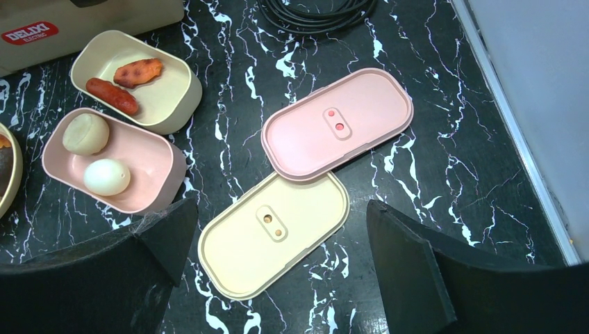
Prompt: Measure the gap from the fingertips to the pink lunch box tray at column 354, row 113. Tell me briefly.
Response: approx 10.1 inches

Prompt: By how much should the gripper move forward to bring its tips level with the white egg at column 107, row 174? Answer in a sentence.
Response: It's 6.0 inches.

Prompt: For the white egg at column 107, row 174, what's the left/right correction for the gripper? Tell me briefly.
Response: Should be 8.7 inches to the left.

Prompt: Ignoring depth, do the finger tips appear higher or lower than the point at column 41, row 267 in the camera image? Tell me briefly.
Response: The finger tips are higher in the camera image.

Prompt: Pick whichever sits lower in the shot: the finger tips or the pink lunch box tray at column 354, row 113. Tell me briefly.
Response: The finger tips are lower in the shot.

